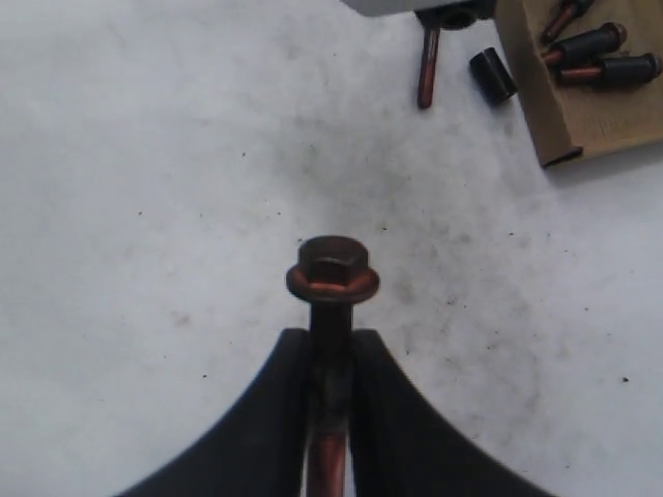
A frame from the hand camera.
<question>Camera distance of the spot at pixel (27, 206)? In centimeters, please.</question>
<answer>Close to 28.7 centimeters.</answer>
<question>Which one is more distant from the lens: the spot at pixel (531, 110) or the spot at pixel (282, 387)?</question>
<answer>The spot at pixel (531, 110) is farther.</answer>
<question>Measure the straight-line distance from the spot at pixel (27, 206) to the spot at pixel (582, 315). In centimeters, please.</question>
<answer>My estimate is 34.2 centimeters.</answer>
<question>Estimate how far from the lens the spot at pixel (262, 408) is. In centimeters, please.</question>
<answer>Around 8.2 centimeters.</answer>
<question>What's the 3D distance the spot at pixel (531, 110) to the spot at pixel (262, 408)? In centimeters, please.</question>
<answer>Straight line: 30.8 centimeters.</answer>
